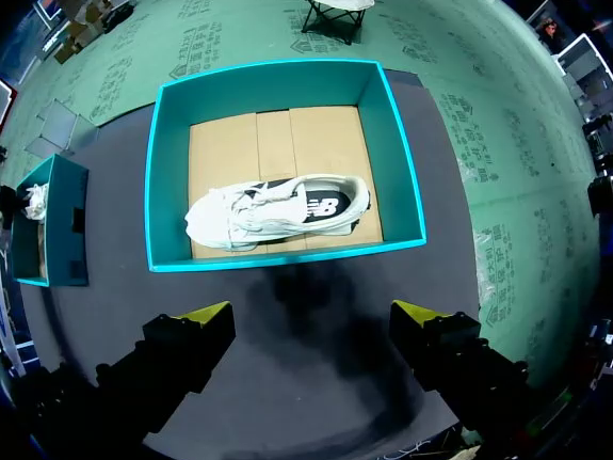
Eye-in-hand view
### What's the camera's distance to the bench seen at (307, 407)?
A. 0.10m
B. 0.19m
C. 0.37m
C

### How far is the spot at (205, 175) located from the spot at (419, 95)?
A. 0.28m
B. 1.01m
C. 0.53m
C

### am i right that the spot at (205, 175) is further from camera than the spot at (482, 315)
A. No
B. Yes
A

